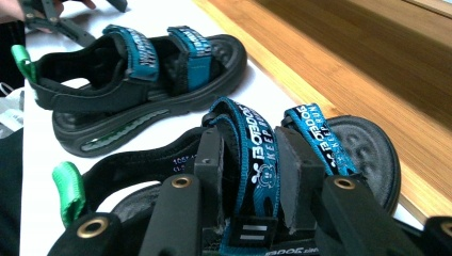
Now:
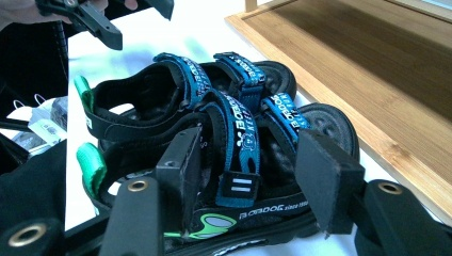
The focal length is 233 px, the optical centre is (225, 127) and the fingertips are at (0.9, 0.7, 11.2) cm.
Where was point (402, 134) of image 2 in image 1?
[342, 99]
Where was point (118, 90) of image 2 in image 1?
[68, 63]
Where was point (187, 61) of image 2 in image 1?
[131, 31]
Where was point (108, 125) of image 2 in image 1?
[52, 95]
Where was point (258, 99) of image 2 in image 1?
[209, 71]
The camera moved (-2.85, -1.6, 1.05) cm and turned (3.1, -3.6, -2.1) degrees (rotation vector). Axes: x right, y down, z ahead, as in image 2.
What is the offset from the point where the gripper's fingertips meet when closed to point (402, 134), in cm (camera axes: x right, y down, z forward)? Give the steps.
Match in image 1: (342, 99)
Lens distortion: small
Without the rotation = (342, 99) rotated by (-3.1, 3.6, 2.1) degrees = (361, 116)
Shift in x = 361 − 402 = -41 px
Pixels from centre = 361 − 225 = 136 px
Depth = (focal length × move right − pixels from centre × move ahead) ÷ shift = (233 × (-2.85) − 136 × 1.05) ÷ (-41) = (-664.05 − 142.8) ÷ (-41) = -806.85 ÷ (-41) = 19.7 cm
Right of the camera ≈ 15.2 cm
Down from the camera ≈ 0.6 cm
Offset = (right, down, depth) − fingertips = (15.2, 0.6, 19.7) − (0.9, 0.7, 11.2) = (14.3, -0.1, 8.5) cm
Would closing now pinch that exact spot? no
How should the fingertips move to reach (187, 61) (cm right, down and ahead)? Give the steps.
Match in image 1: (131, 31)
Lens distortion: small
Without the rotation = (131, 31) rotated by (-3.1, 3.6, 2.1) degrees = (153, 44)
Shift in x = 153 − 187 = -34 px
Pixels from centre = 153 − 225 = -72 px
Depth = (focal length × move right − pixels from centre × move ahead) ÷ shift = (233 × (-2.85) − (-72) × 1.05) ÷ (-34) = (-664.05 − (-75.6)) ÷ (-34) = -588.45 ÷ (-34) = 17.3 cm
Right of the camera = (x − centre x) × depth ÷ focal length = (187 − 225) × 17.3 ÷ 233 = -2.8 cm
Down from the camera = (y − centre y) × depth ÷ focal length = (61 − 127) × 17.3 ÷ 233 = -4.9 cm
Offset = (right, down, depth) − fingertips = (-2.8, -4.9, 17.3) − (0.9, 0.7, 11.2) = (-3.7, -5.6, 6.1) cm
Would closing now pinch that exact spot? no
